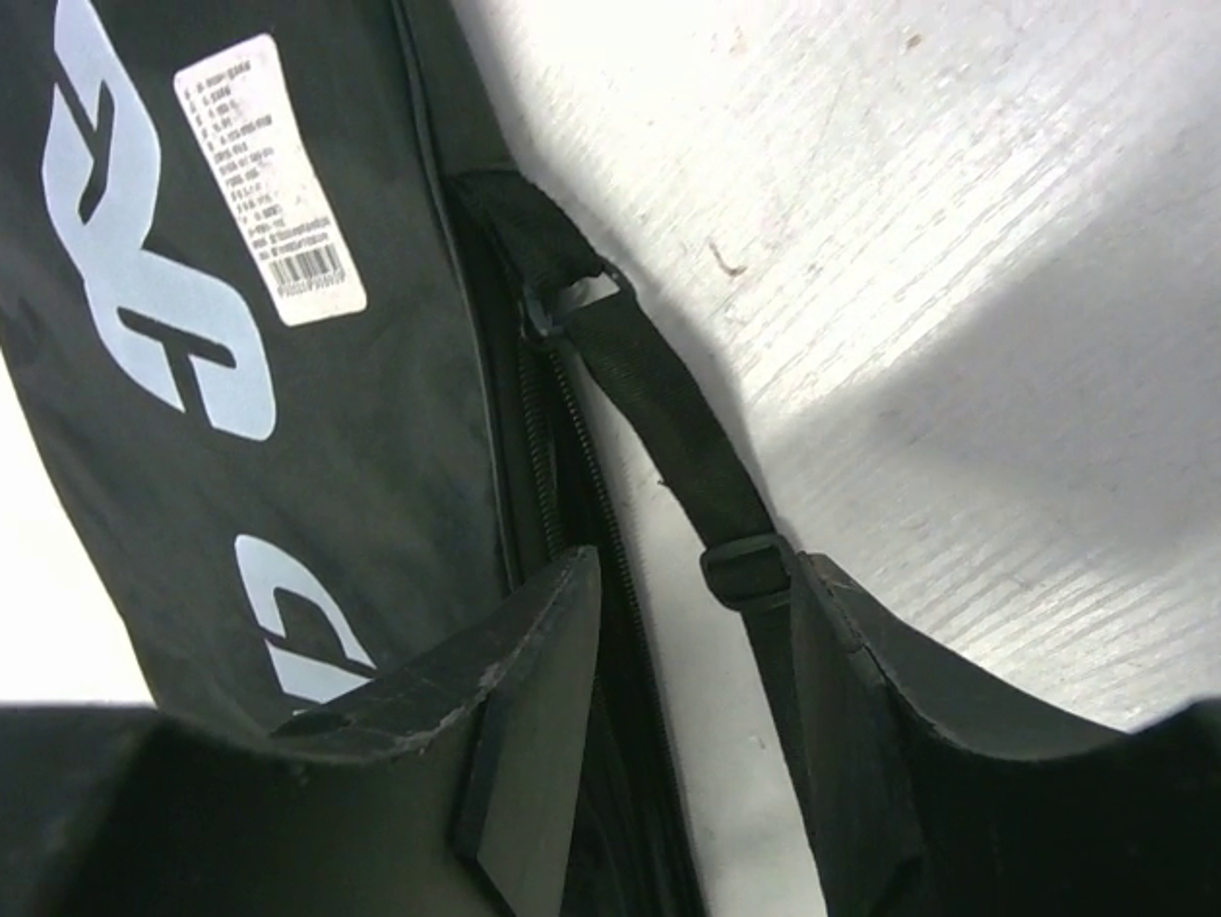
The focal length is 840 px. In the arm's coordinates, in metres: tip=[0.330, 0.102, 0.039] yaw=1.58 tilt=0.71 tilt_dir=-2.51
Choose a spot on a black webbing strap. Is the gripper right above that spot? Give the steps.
Black webbing strap: pixel (638, 369)
Where the gripper would land: (781, 492)
Offset right in the image ≈ -0.030 m
Offset up in the image ≈ 0.026 m
Image right, in the arm's axes = (cos(yaw), sin(yaw)) = (cos(1.58), sin(1.58)) = (-0.009, 1.000)
Image up, in the arm's axes = (-sin(yaw), cos(yaw)) = (-1.000, -0.009)
Move = offset right × image right + offset up × image up = -0.030 × (-0.009, 1.000) + 0.026 × (-1.000, -0.009) = (-0.026, -0.030) m
Target = tip + move = (0.330, 0.102) + (-0.026, -0.030) = (0.304, 0.072) m
Length of the move = √((-0.026)² + (-0.030)²) = 0.040 m
Lined up (within 0.02 m)? 0.040 ≥ 0.02, so no
